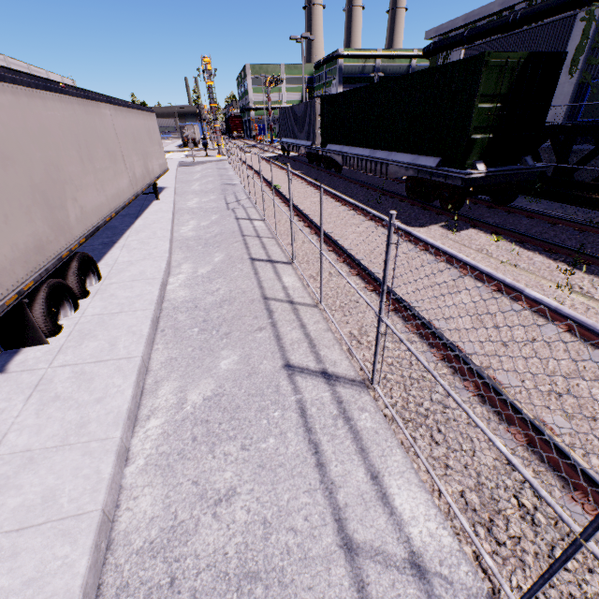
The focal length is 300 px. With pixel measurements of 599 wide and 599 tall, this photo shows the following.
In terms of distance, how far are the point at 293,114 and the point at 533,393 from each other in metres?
26.2

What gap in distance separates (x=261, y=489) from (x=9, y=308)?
3998mm

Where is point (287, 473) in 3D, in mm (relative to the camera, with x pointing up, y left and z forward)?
(-1698, 114, 2930)

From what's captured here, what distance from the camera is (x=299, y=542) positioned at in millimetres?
2441

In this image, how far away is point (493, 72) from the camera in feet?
24.7

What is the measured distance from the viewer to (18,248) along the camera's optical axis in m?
4.26

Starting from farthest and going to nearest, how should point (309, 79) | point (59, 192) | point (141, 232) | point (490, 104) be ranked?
1. point (309, 79)
2. point (141, 232)
3. point (490, 104)
4. point (59, 192)

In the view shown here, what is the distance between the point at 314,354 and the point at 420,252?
4.32 meters

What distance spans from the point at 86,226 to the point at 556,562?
26.6 feet

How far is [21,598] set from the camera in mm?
2098

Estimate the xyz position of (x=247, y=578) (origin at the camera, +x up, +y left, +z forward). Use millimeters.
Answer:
(-2104, 391, 2256)

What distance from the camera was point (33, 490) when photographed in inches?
108

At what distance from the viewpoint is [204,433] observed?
11.0 feet

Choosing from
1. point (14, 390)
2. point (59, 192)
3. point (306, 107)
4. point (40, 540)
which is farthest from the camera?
point (306, 107)

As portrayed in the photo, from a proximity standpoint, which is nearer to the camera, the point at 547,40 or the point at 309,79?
the point at 547,40

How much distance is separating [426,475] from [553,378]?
218 centimetres

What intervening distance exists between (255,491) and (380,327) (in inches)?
80.9

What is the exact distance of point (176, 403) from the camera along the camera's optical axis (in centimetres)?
390

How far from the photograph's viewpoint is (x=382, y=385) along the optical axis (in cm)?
358

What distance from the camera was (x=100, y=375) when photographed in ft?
13.1

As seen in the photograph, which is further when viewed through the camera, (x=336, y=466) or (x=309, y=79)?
(x=309, y=79)

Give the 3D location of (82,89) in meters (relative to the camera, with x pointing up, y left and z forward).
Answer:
(5.07, 5.23, 7.22)

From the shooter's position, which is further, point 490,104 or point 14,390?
point 490,104
